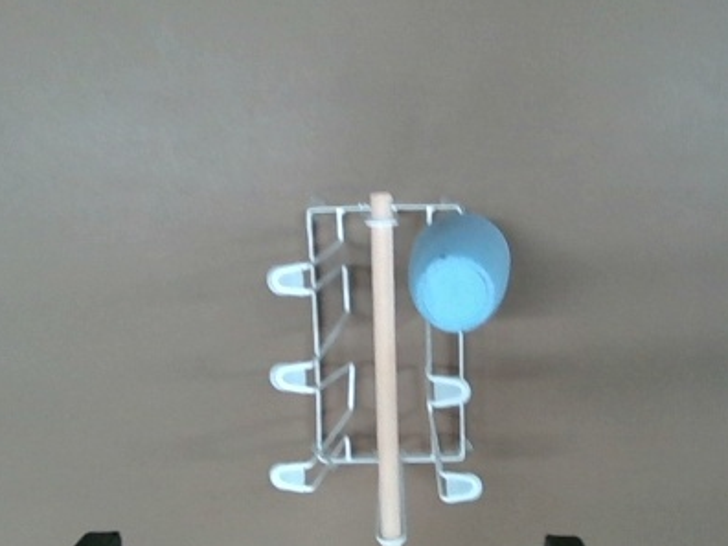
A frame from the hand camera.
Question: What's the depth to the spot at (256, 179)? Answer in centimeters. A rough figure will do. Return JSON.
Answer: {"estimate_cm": 63}

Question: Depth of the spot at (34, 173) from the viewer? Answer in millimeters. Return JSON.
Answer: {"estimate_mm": 635}

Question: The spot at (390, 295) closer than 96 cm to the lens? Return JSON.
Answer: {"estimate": true}

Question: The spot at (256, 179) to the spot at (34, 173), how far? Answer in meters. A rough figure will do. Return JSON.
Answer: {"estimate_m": 0.20}

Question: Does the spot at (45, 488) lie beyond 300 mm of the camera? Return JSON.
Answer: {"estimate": true}

